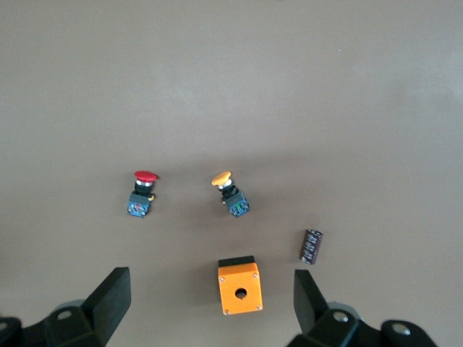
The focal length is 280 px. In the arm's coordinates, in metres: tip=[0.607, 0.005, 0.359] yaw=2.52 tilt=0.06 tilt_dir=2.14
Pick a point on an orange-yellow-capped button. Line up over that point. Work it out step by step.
Orange-yellow-capped button: pixel (222, 177)
Spot straight below the gripper: (215, 182)
Offset right in the picture ≈ 0.012 m
Offset up in the picture ≈ 0.009 m
Picture right, in the arm's axes = (cos(yaw), sin(yaw)) = (cos(2.52), sin(2.52)) = (-0.813, 0.582)
Picture up, in the arm's axes = (-sin(yaw), cos(yaw)) = (-0.582, -0.813)
Move = offset right · picture right + offset up · picture up = 0.012 · (-0.813, 0.582) + 0.009 · (-0.582, -0.813) = (-0.015, 0.000) m
Goal = tip + move = (0.607, 0.005) + (-0.015, 0.000) = (0.592, 0.005) m
Length of the move = √((-0.015)² + 0.000²) = 0.015 m
Already lined up (within 0.02 m)? 0.015 < 0.02, so yes
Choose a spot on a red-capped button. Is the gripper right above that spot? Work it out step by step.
Red-capped button: pixel (145, 176)
Spot straight below the gripper: (215, 182)
Offset right in the picture ≈ -0.123 m
Offset up in the picture ≈ 0.013 m
Picture right, in the arm's axes = (cos(yaw), sin(yaw)) = (cos(2.52), sin(2.52)) = (-0.813, 0.582)
Picture up, in the arm's axes = (-sin(yaw), cos(yaw)) = (-0.582, -0.813)
Move = offset right · picture right + offset up · picture up = -0.123 · (-0.813, 0.582) + 0.013 · (-0.582, -0.813) = (0.092, -0.082) m
Goal = tip + move = (0.607, 0.005) + (0.092, -0.082) = (0.699, -0.077) m
Length of the move = √(0.092² + (-0.082)²) = 0.123 m
Lined up (within 0.02 m)? 0.123 ≥ 0.02, so no
